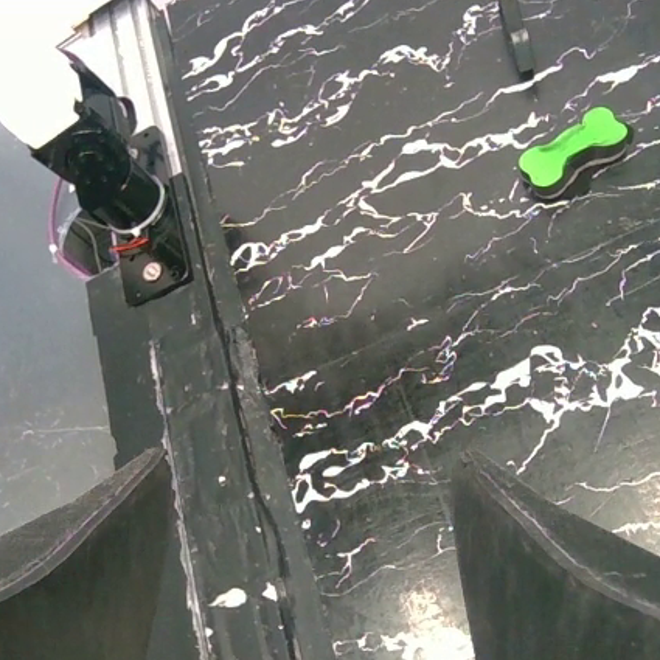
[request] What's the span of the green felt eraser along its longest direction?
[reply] Estimated 76 mm.
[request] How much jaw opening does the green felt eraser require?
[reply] Somewhere near 38 mm.
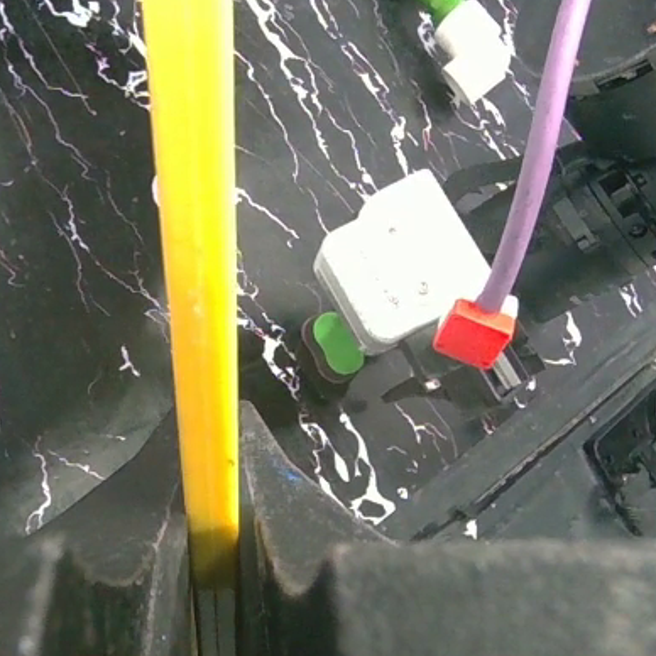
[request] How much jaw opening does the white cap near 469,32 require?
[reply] Somewhere near 48 mm.
